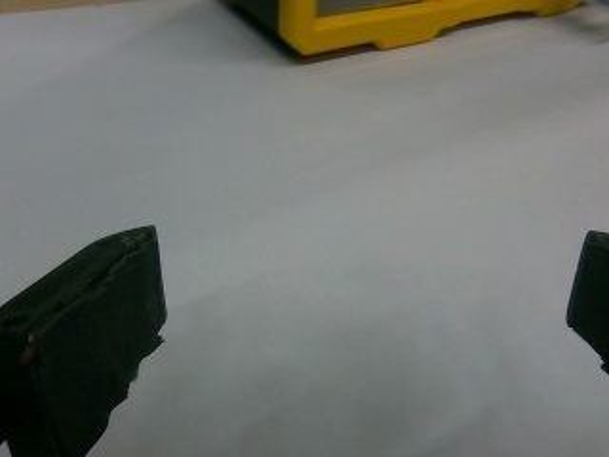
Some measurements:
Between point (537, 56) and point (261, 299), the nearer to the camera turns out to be point (261, 299).
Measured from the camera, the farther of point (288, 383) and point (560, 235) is point (560, 235).
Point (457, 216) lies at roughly 18.5 centimetres from the camera.
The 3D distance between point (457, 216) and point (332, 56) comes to 16.5 centimetres.
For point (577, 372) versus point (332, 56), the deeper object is point (332, 56).
